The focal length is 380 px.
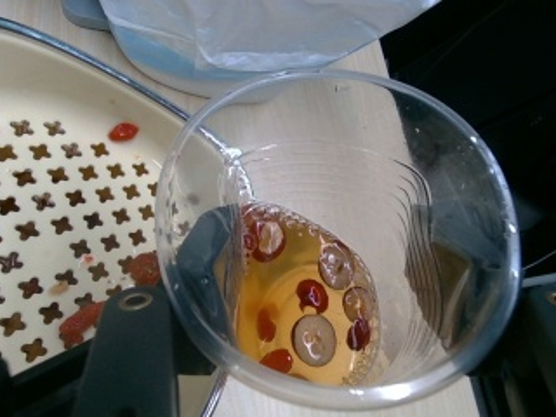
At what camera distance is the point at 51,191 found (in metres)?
0.148

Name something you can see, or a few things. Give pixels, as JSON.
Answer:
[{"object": "clear plastic cup", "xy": [341, 235]}]

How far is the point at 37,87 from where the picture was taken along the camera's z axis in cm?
15.0

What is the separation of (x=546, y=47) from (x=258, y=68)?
1.550 metres

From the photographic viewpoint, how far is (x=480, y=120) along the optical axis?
1.566m

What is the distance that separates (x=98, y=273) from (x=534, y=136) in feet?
6.186

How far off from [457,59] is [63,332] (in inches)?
70.87

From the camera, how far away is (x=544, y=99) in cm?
141.2

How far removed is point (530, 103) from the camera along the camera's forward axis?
1.432 m

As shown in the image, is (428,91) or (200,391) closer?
(200,391)

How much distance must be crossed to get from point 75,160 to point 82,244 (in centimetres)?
3.5

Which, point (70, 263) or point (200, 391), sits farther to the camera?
point (70, 263)

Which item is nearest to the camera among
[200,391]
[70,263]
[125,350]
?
[125,350]

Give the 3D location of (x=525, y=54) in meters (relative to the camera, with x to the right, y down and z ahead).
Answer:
(0.947, -0.588, 1.398)

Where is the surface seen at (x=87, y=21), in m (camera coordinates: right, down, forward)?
(-0.147, -0.145, 0.295)

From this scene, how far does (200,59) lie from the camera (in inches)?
10.60

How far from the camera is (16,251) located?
135 millimetres

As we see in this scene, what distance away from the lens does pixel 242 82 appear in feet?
0.991
